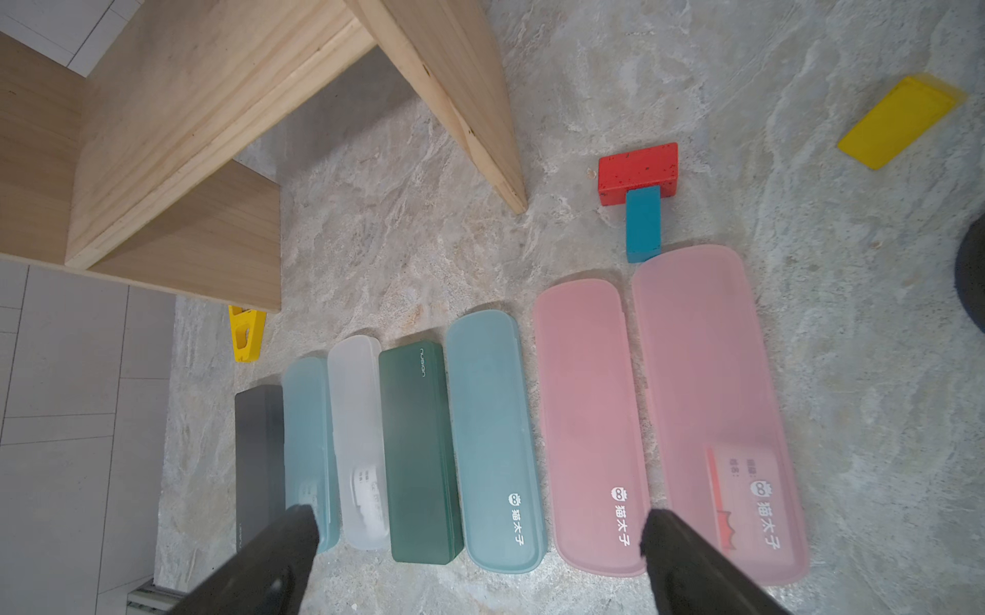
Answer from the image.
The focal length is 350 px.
A point further along the ray from the yellow block at pixel column 880, row 131 past the red block at pixel column 644, row 167 lies on which side of the red block at pixel column 644, row 167, left or right? Left
If you widened the canvas to add room next to the red block at pixel column 644, row 167 on the side away from the yellow block at pixel column 880, row 131, which edge would you extend, left or right? Left
